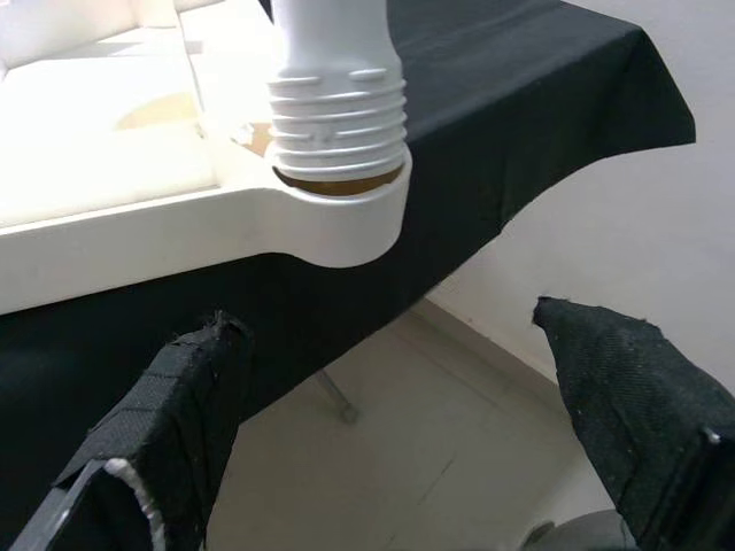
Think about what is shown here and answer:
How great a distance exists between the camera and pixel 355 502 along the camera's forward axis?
2.619 feet

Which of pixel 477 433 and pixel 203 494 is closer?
pixel 203 494

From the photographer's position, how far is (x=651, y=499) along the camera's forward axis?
0.225 feet

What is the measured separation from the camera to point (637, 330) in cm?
7.9

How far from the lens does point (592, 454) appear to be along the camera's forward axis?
8.3cm

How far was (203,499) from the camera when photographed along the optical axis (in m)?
0.08

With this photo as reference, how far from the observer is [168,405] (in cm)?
6.8

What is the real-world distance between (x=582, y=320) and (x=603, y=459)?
0.02 m

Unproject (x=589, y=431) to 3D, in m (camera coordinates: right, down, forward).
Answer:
(0.040, 0.028, 0.083)

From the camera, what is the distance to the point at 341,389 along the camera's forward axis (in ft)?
2.86

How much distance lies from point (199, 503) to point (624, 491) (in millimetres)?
68

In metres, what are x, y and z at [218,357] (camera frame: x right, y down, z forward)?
(-0.027, 0.015, 0.084)

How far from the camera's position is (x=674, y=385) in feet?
0.22

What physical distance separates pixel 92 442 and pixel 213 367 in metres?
0.02

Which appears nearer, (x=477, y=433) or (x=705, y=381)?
(x=705, y=381)

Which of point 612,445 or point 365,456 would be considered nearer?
point 612,445

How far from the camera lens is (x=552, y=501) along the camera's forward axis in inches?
31.95

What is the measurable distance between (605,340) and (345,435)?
0.81m

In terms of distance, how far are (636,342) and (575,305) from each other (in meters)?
0.02

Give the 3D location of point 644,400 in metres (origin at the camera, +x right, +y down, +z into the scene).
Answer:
(0.042, 0.019, 0.070)

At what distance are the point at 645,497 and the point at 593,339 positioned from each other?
2.6 centimetres
